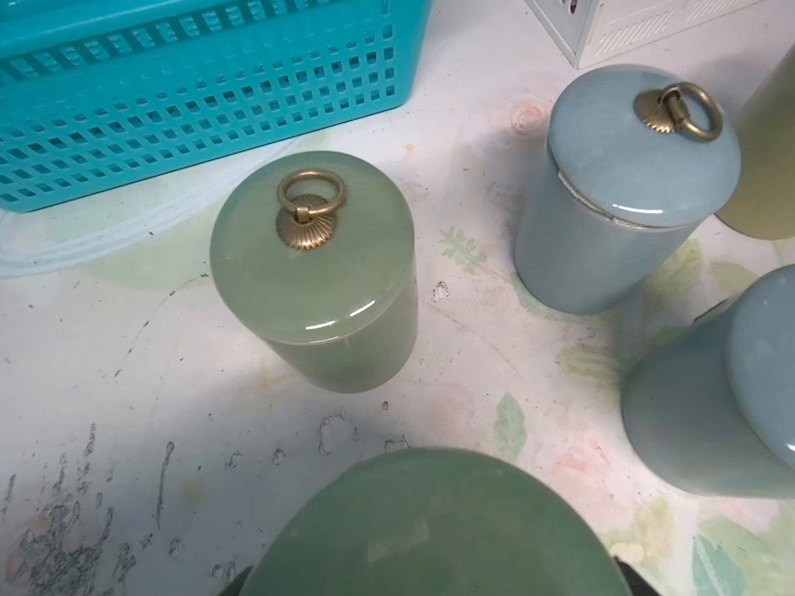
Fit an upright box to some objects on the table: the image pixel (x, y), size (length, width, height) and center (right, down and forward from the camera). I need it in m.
olive ceramic canister: [313, 252]; [0.073, 0.072, 0.098]; [-0.027, 0.000, 0.182] m
blue ceramic canister: [636, 157]; [0.072, 0.062, 0.099]; [0.098, -0.036, 0.187] m

